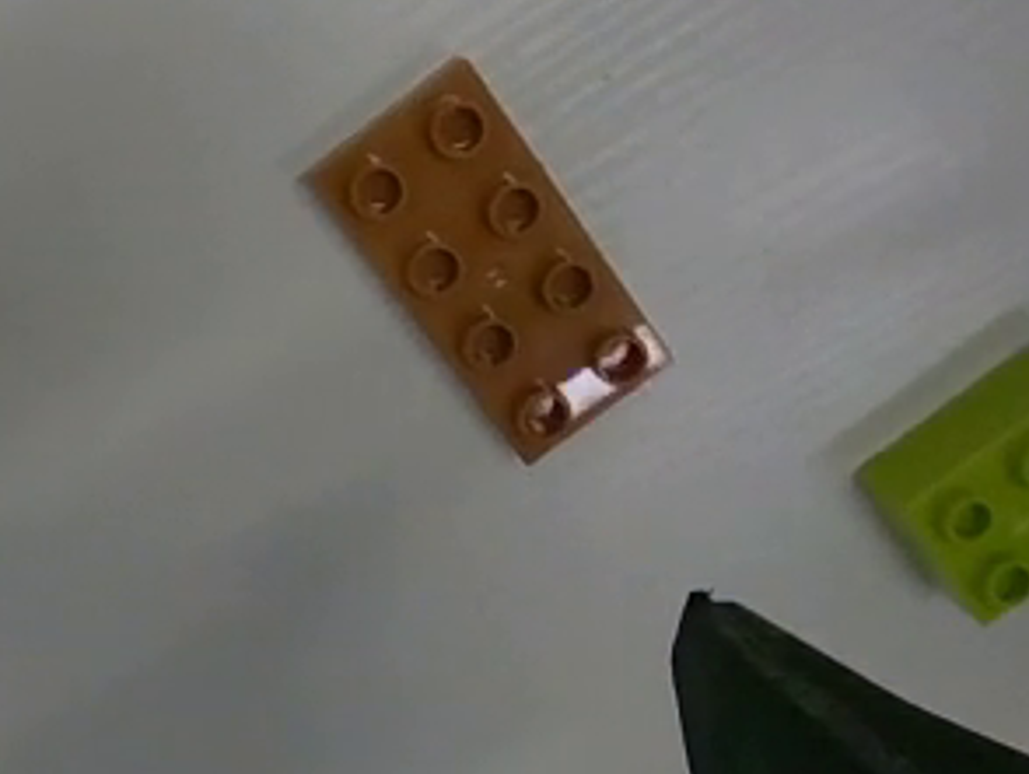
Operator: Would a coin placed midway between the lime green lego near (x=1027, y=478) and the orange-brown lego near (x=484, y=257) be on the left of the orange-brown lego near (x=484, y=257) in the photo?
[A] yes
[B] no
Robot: B
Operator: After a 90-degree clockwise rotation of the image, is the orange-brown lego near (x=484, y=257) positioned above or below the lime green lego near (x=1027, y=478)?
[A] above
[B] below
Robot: A
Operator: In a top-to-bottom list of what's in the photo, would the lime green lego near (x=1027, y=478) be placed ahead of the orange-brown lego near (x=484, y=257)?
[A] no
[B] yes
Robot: A
